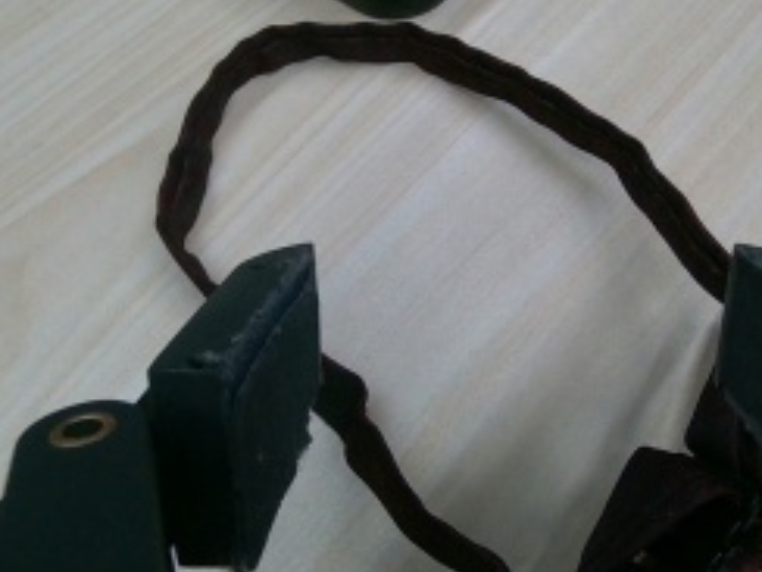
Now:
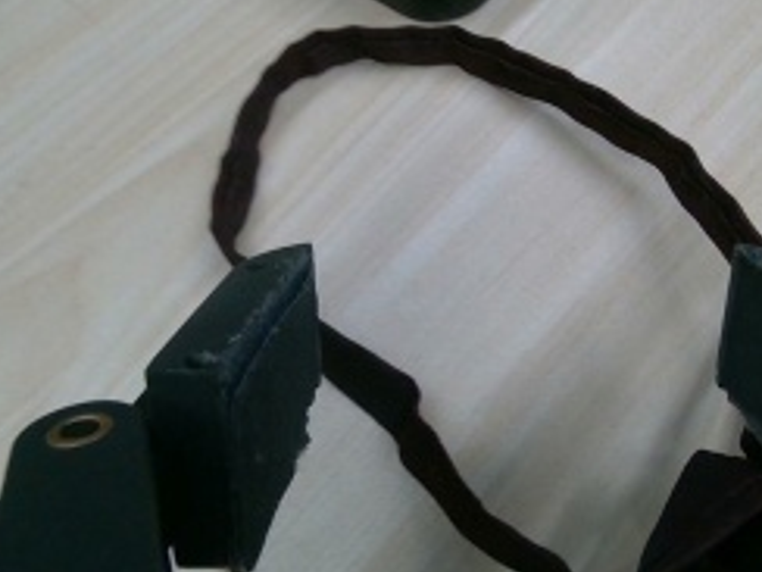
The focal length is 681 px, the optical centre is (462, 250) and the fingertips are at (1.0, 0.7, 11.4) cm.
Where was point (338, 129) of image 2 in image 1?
[292, 126]
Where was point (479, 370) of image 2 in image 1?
[429, 368]
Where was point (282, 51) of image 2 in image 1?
[234, 47]
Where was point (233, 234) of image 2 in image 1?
[183, 232]
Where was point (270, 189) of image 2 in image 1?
[221, 186]
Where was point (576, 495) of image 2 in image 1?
[524, 494]
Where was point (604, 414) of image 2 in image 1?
[555, 412]
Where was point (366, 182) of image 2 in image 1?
[319, 180]
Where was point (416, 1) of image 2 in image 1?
out of view
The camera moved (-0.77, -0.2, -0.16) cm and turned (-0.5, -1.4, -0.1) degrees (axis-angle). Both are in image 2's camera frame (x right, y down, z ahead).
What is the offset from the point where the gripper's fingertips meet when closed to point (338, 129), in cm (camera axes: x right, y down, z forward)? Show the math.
Match in image 1: (292, 126)
Lens distortion: small
Corrected for the turn = (292, 126) rotated by (0.5, 1.4, 0.1) degrees = (310, 120)
Parallax in x = 310 − 338 = -28 px
Pixels from centre = 310 − 462 = -152 px
Depth = (focal length × move right − pixels from centre × move ahead) ÷ parallax = (681 × (-0.77) − (-152) × (-0.16)) ÷ (-28) = (-524.37 − 24.32) ÷ (-28) = -548.69 ÷ (-28) = 19.6 cm
Right of the camera = (x − centre x) × depth ÷ focal length = (338 − 462) × 19.6 ÷ 681 = -3.6 cm
Down from the camera = (y − centre y) × depth ÷ focal length = (129 − 250) × 19.6 ÷ 681 = -3.5 cm
From the fingertips = (right, down, depth) − fingertips = (-3.6, -3.5, 19.6) − (1.0, 0.7, 11.4) = (-4.6, -4.2, 8.2) cm
Between the fingers? no
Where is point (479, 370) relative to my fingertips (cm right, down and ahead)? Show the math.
Match in image 1: (429, 368)
Lens distortion: small
Corrected for the turn = (429, 368) rotated by (0.5, 1.4, 0.1) degrees = (445, 362)
Parallax in x = 445 − 479 = -34 px
Pixels from centre = 445 − 462 = -17 px
Depth = (focal length × move right − pixels from centre × move ahead) ÷ parallax = (681 × (-0.77) − (-17) × (-0.16)) ÷ (-34) = (-524.37 − 2.72) ÷ (-34) = -527.09 ÷ (-34) = 15.5 cm
Right of the camera = (x − centre x) × depth ÷ focal length = (479 − 462) × 15.5 ÷ 681 = 0.4 cm
Down from the camera = (y − centre y) × depth ÷ focal length = (370 − 250) × 15.5 ÷ 681 = 2.7 cm
From the fingertips = (right, down, depth) − fingertips = (0.4, 2.7, 15.5) − (1.0, 0.7, 11.4) = (-0.6, 2.0, 4.1) cm
Between the fingers? no
